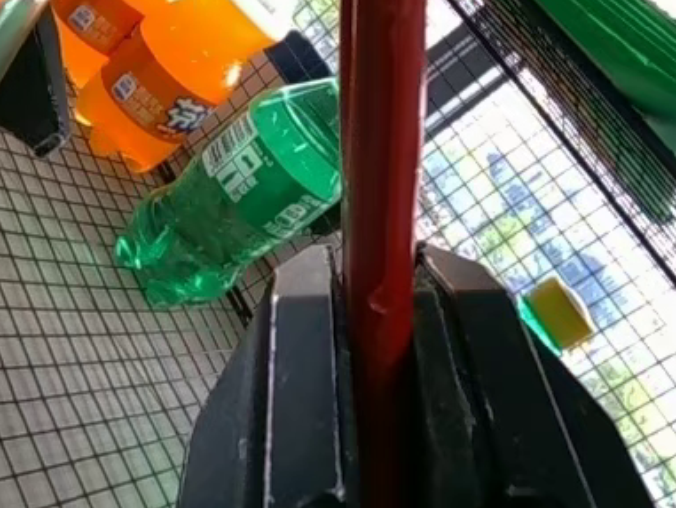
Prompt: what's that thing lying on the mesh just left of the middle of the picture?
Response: it's a plastic soda bottle with a label and barcode on it.

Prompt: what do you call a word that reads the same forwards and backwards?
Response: a word like that is called a palindrome.

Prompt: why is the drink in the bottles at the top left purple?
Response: it isn't purple, the drink in those bottles is orange.

Prompt: What distance separates point (220, 270) from the camera? (in cm)
Response: 33.2 cm

Prompt: I'd like the distance from the camera to the green bottle near (242, 194). (in cm)
Response: 31.0 cm

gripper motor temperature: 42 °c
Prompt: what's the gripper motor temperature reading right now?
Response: 42 °c

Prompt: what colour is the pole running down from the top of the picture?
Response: dark red

